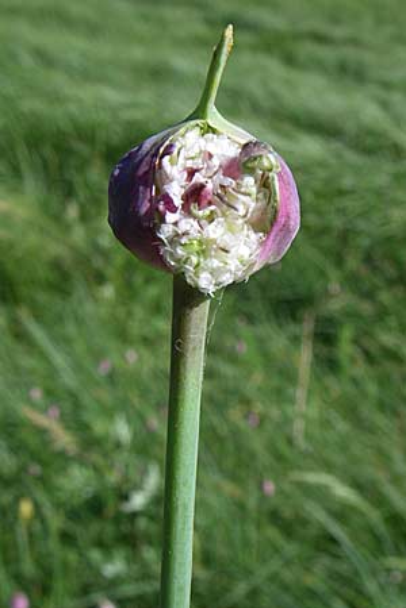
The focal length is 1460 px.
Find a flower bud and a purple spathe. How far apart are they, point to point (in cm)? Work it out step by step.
Flower bud: pixel (206, 196), depth ≈ 23.1 cm
Purple spathe: pixel (137, 200), depth ≈ 23.3 cm
Offset in the image plane ≈ 1.1 cm
Depth offset = 23.3 − 23.1 = 0.2 cm
Distance = √(offset in the image plane² + depth offset²) = √(1.1² + 0.2²) = 1.1 cm
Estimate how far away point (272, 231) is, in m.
0.24
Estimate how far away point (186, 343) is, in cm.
24.0
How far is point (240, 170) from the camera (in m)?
0.23
